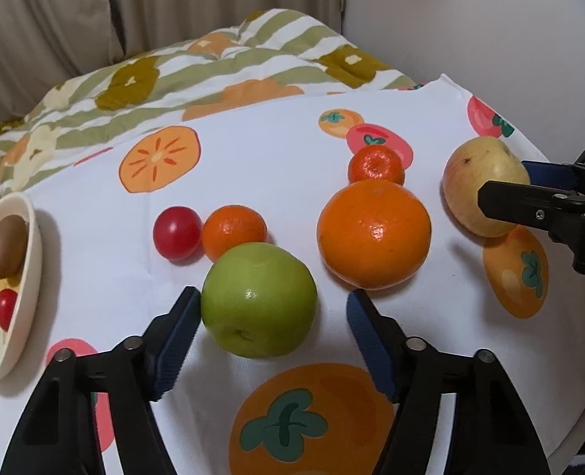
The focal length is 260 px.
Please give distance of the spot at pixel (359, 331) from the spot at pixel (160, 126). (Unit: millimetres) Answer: 582 mm
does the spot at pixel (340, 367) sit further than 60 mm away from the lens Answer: yes
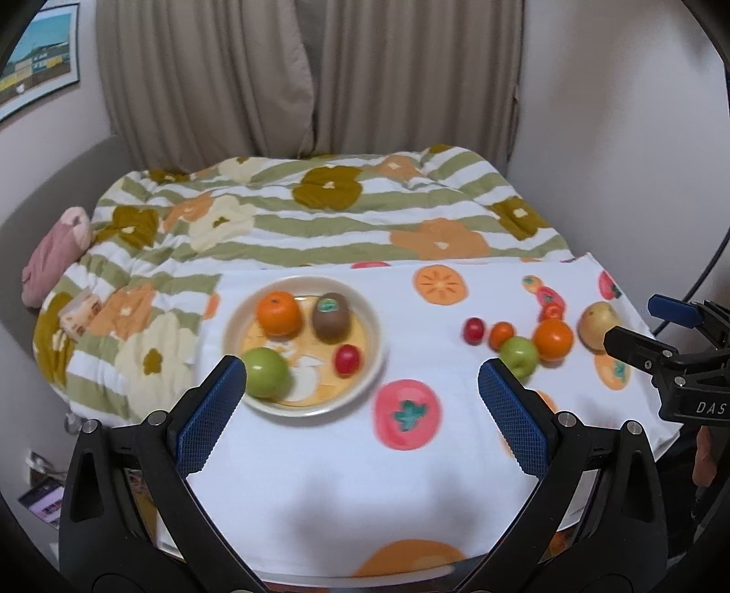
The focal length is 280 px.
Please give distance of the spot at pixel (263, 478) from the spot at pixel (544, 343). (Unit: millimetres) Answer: 356 mm
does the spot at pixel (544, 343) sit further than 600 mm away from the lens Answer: no
